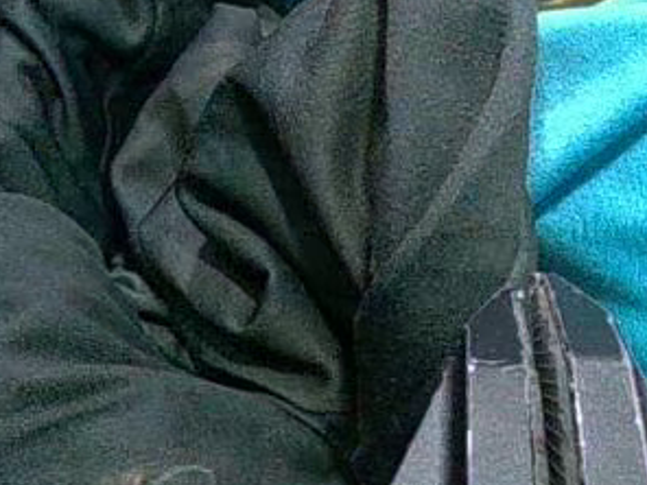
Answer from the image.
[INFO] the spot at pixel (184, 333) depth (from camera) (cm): 21
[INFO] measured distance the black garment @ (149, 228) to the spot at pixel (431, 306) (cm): 9
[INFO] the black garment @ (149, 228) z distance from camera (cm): 21
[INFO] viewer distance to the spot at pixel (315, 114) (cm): 17
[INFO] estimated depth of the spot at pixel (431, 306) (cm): 14
